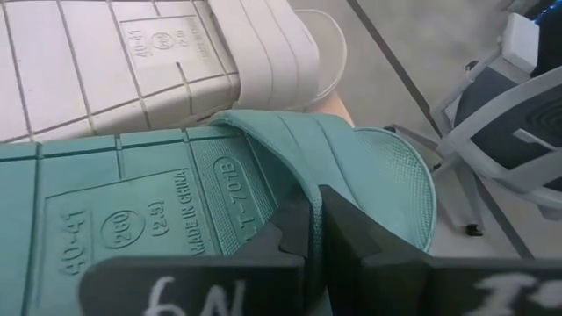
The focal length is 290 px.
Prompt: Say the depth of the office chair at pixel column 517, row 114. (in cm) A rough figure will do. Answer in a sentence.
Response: Looking through the camera, the office chair at pixel column 517, row 114 is about 91 cm away.

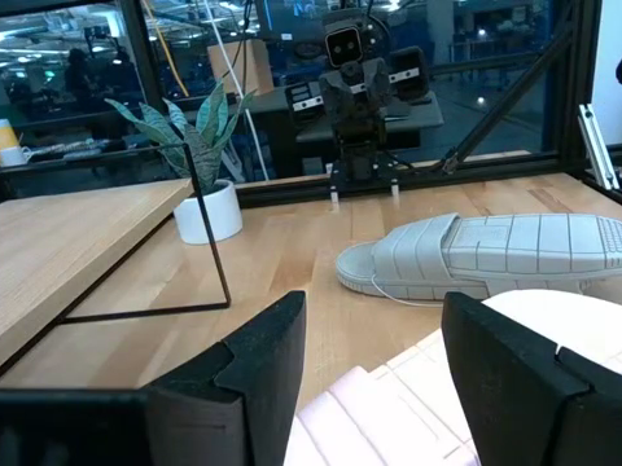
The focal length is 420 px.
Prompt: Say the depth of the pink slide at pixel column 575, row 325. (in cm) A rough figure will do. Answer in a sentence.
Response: Looking through the camera, the pink slide at pixel column 575, row 325 is about 25 cm away.

